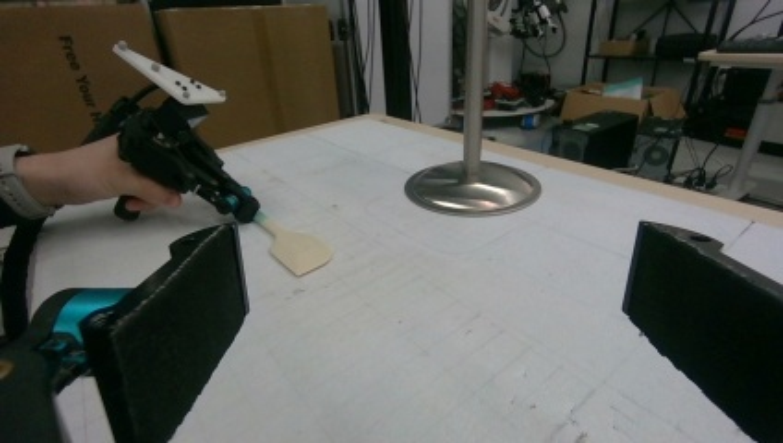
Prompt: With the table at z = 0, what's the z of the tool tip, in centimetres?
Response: 12

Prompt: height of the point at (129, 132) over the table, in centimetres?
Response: 10

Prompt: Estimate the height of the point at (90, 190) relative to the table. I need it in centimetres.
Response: 5

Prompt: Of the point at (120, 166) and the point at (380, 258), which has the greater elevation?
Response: point at (120, 166)

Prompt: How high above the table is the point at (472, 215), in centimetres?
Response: 0

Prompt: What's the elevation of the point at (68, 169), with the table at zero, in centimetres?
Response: 7

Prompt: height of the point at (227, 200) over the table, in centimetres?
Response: 3

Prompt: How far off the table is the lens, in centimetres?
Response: 18

